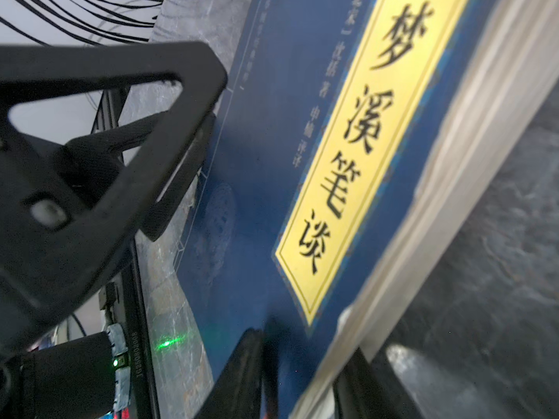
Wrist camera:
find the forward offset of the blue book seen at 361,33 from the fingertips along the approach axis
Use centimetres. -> About 2.4 cm.
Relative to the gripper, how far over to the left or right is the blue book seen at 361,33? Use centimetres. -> 2.0 cm right.
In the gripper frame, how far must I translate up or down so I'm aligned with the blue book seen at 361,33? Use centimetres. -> 9.1 cm up.
